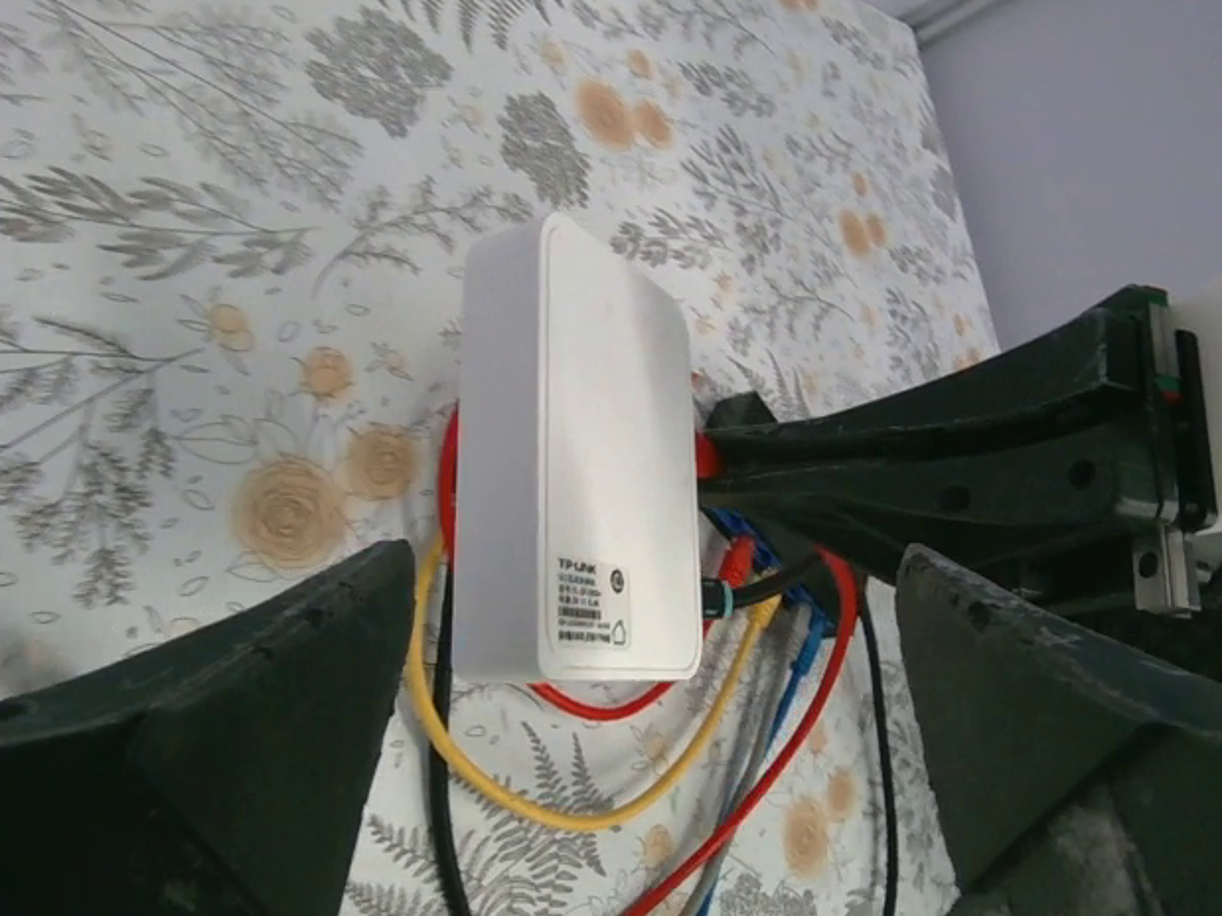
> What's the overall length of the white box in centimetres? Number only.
10
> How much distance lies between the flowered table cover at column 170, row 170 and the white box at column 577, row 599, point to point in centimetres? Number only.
23
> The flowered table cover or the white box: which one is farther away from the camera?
flowered table cover
